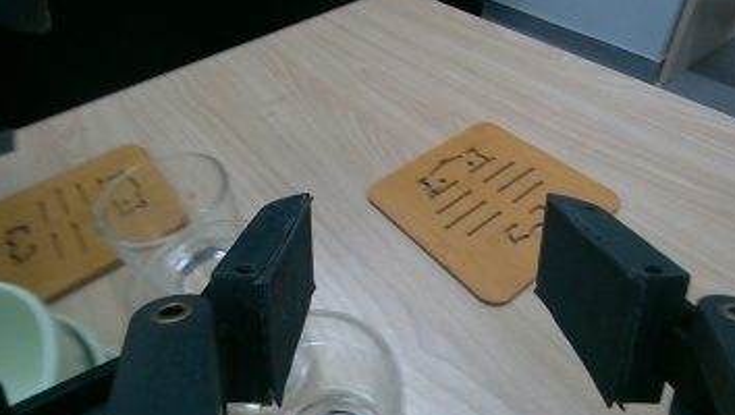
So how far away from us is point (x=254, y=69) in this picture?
Approx. 52.1cm.

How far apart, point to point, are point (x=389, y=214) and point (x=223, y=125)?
Approx. 21.2cm.

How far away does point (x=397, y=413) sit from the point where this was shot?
Approx. 16.5cm.

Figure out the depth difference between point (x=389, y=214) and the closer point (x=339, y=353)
Approx. 9.3cm.

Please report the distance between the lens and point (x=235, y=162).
Approx. 40.4cm.

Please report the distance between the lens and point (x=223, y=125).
Approx. 44.9cm.

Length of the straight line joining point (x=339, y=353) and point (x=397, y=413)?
Approx. 8.2cm.

